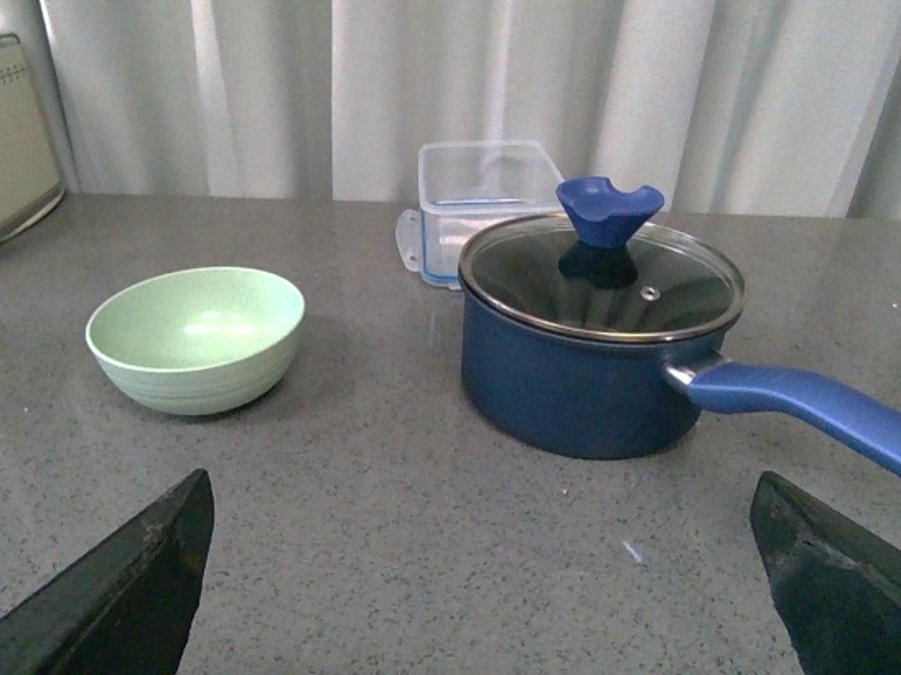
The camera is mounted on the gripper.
**Question:** need width of the green bowl
Tell me briefly.
**Answer:** 12.5 centimeters

**Question:** how far away is the green bowl from the camera in this shot
Tell me briefly.
**Answer:** About 47.4 centimeters from the camera.

**Question:** Range to the dark navy pot? Tell me briefly.
**Answer:** Close to 33.6 centimeters.

